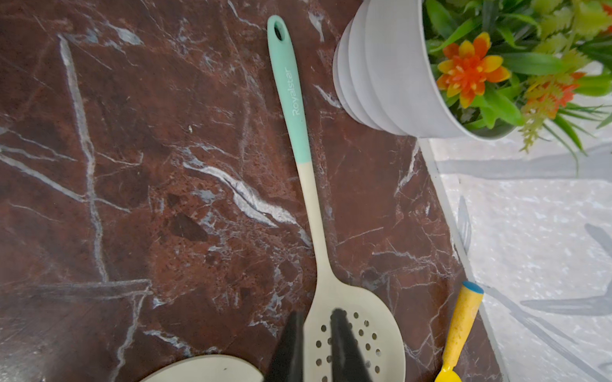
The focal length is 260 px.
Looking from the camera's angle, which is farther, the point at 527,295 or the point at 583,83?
the point at 527,295

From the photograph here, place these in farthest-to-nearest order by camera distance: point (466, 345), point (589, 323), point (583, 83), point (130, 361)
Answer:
point (466, 345) → point (589, 323) → point (130, 361) → point (583, 83)

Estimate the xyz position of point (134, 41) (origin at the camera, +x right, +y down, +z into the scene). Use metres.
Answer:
(-0.110, -0.090, 0.170)

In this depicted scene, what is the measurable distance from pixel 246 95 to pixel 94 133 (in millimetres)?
99

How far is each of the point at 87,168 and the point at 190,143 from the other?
5.9cm

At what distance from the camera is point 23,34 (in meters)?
0.150

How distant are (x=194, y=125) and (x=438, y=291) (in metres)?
0.331

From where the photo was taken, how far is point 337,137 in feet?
0.800

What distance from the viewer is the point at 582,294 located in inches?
10.93

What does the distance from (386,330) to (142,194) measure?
0.253 m

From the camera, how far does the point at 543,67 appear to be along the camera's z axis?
115 millimetres

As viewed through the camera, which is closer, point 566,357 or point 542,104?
point 542,104

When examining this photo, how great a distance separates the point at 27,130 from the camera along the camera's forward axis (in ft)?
0.510

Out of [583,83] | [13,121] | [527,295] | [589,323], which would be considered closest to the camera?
[583,83]

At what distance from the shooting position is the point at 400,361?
0.933 feet

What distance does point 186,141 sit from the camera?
190 mm

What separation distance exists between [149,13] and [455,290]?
0.425 m

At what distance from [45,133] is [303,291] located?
0.209 meters

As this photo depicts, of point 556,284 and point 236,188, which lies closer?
point 236,188

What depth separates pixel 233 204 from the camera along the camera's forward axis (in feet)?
0.688

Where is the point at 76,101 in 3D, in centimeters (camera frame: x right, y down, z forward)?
(-13.7, -5.1, 16.2)

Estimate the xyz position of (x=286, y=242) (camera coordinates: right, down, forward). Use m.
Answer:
(-0.016, 0.041, 0.233)

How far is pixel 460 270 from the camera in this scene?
0.351 m
